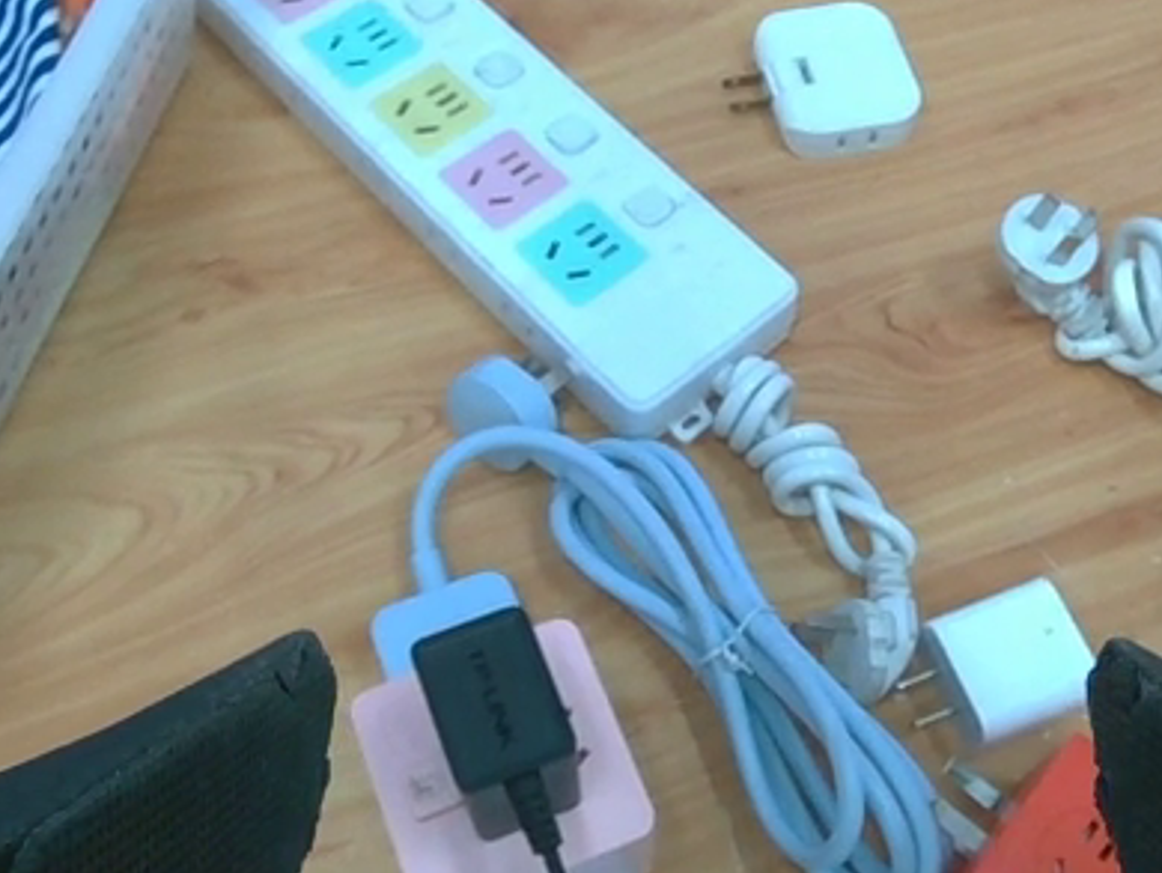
Q: Seen from the reverse side of a transparent slide of this photo, which side of the white square adapter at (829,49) is the black plug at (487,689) on: right or left?
A) left B) right
A: B
Q: If the arm must approach the white square adapter from the side without crossing over the black plug in the image, should it come from the right or left?
A) left B) right
A: B
